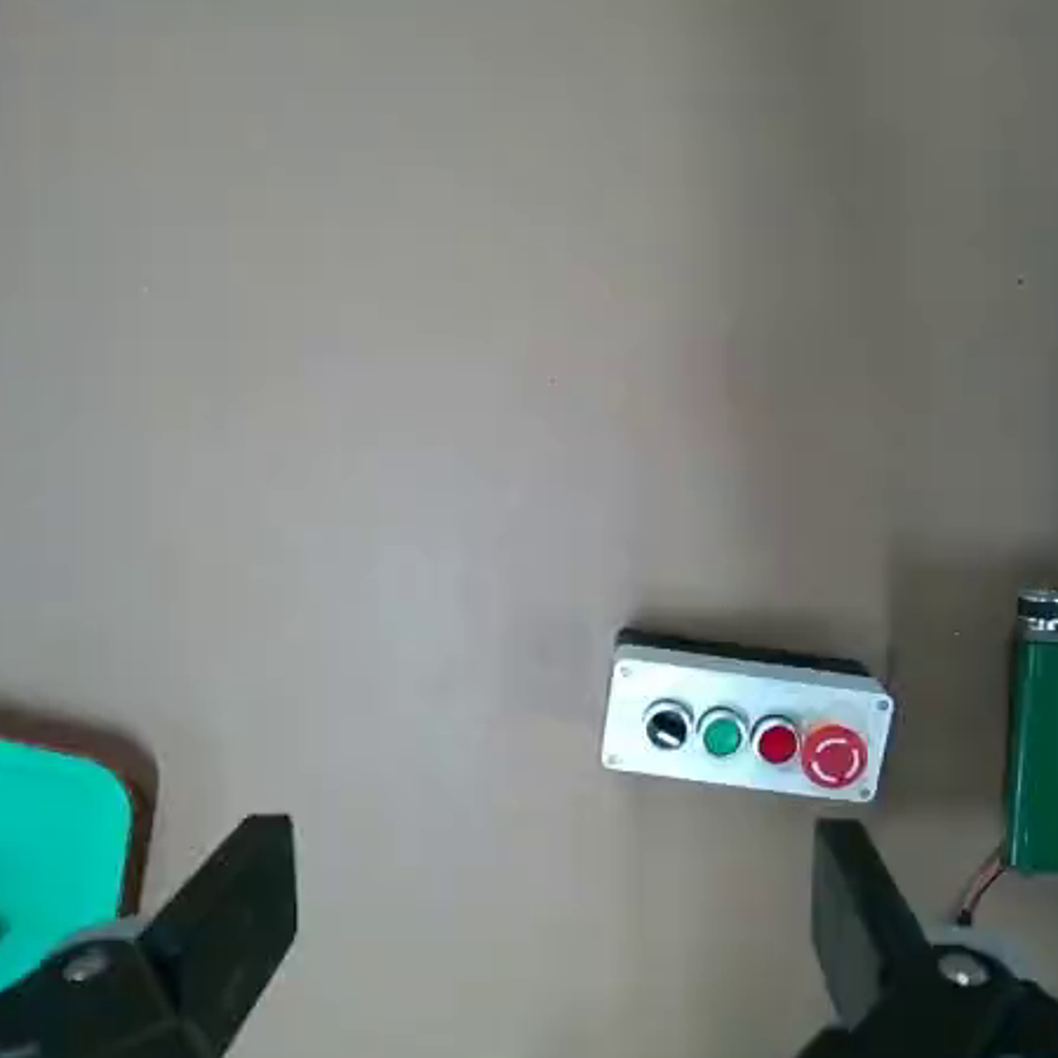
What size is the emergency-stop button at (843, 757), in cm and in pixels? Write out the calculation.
Real span ~ 3.8 cm
Endpoints: (802, 757), (866, 757)
Apparent span = 866 - 802 = 64 px
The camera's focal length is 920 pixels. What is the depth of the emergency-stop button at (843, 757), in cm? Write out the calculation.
Distance = focal length * real span / apparent span = 920 * 3.8 / 64 = 54.6 cm
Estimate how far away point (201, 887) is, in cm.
11.6
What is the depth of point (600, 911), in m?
0.650
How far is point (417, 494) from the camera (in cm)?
59.7
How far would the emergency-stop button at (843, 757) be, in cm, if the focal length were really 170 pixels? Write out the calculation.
Distance = focal length * real span / apparent span = 170 * 3.8 / 64 = 10.1 cm
